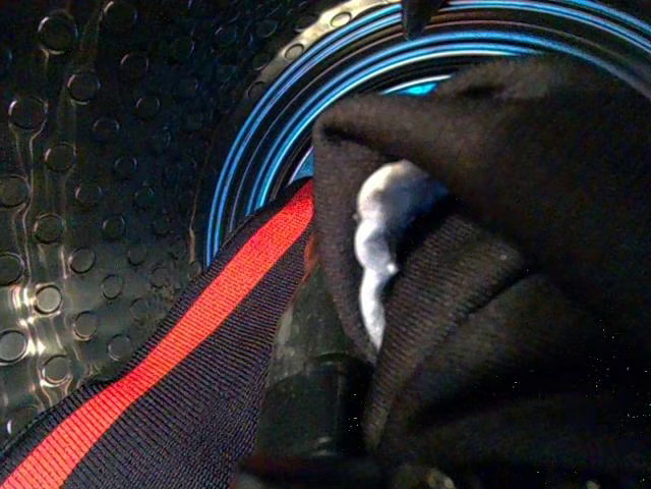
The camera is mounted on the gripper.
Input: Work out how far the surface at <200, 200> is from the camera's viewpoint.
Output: Around 488 mm.
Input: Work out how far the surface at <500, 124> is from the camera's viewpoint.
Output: Around 67 mm.
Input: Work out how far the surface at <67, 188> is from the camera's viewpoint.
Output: Around 333 mm.
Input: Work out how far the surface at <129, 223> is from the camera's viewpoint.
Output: Around 387 mm.
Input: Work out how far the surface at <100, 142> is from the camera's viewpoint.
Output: Around 345 mm.
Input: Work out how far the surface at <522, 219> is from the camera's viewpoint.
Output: Around 65 mm.
